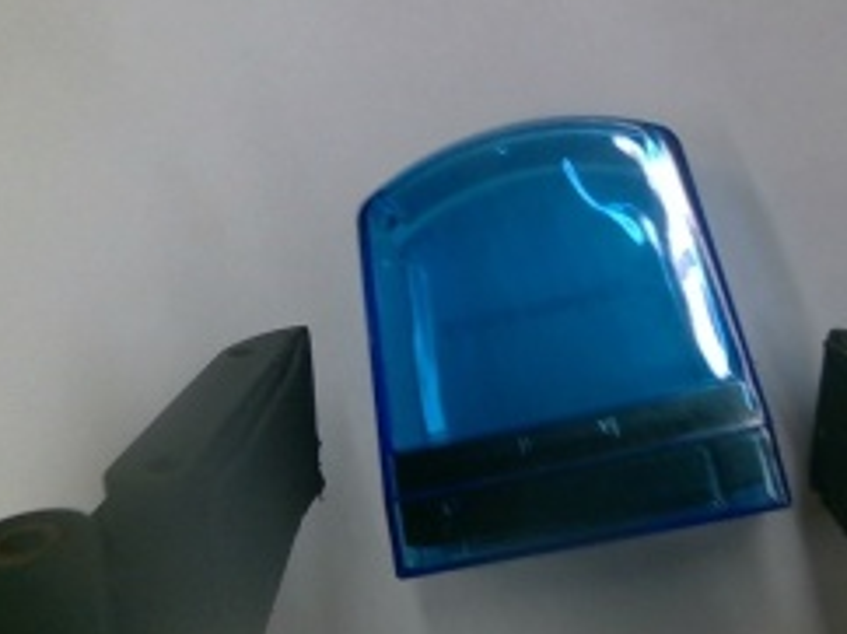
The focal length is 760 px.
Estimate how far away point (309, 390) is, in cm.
9.6
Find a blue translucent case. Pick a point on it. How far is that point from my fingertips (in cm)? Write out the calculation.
Where the fingertips would meet: pixel (556, 373), depth: about 11.2 cm
Blue translucent case: pixel (575, 422), depth: about 9.5 cm
Ahead = object depth - fingertip depth = 9.5 - 11.2 = -1.7 cm
Right of the fingertips: about 0.1 cm
Down from the fingertips: about 0.5 cm
Distance = sqrt(ahead^2 + right^2 + down^2) = sqrt((-1.7)^2 + 0.1^2 + 0.5^2) = 1.8 cm
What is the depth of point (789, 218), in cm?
11.8
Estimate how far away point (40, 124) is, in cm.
14.8
